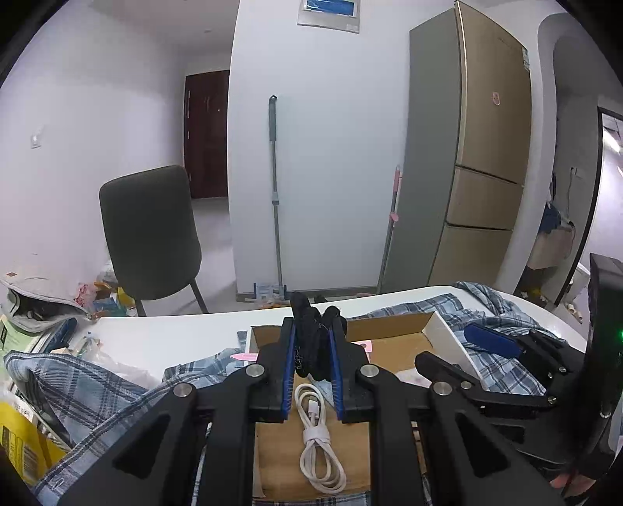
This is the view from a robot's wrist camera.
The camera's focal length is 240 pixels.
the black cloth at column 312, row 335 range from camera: 113 mm
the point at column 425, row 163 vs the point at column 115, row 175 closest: The point at column 425, row 163
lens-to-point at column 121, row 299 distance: 1250 mm
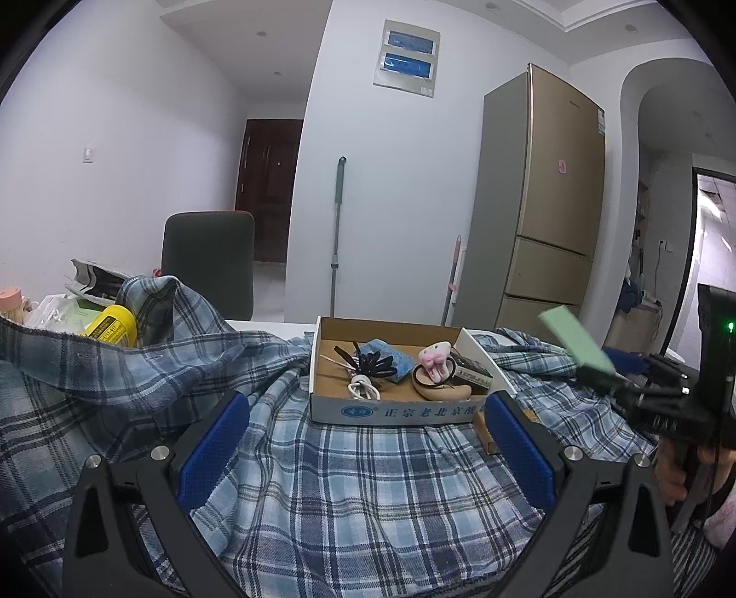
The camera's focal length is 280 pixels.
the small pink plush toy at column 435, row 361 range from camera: 348 mm
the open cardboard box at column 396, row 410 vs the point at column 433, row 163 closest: The open cardboard box at column 396, row 410
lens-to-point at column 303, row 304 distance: 1529 mm
